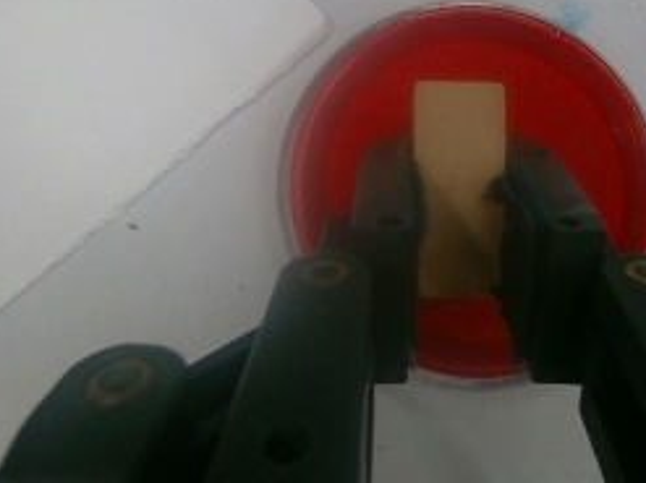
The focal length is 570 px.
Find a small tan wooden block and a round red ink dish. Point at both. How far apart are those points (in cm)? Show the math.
Small tan wooden block: at (459, 126), depth ≈ 9.3 cm
Round red ink dish: at (451, 43), depth ≈ 12.1 cm
Difference in the image plane ≈ 2.0 cm
Depth difference = 12.1 − 9.3 = 2.8 cm
Straight-line distance = √(difference in the image plane² + depth difference²) = √(2.0² + 2.8²) = 3.4 cm
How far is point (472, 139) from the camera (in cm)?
9.3
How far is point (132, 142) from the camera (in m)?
0.12
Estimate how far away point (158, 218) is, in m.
0.12
